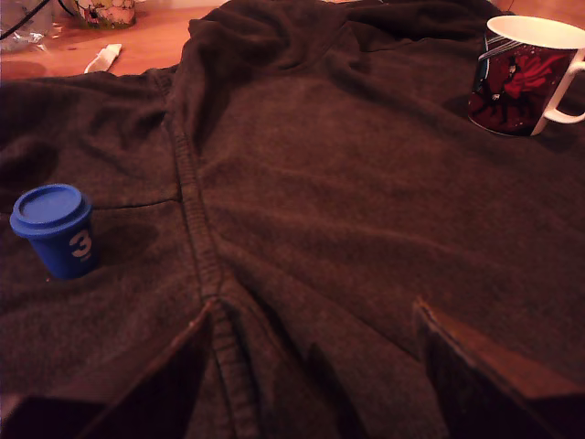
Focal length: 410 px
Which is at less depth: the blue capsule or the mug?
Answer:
The blue capsule
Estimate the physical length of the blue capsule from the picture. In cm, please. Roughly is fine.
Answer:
About 5 cm
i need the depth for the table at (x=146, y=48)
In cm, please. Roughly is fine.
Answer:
About 48 cm
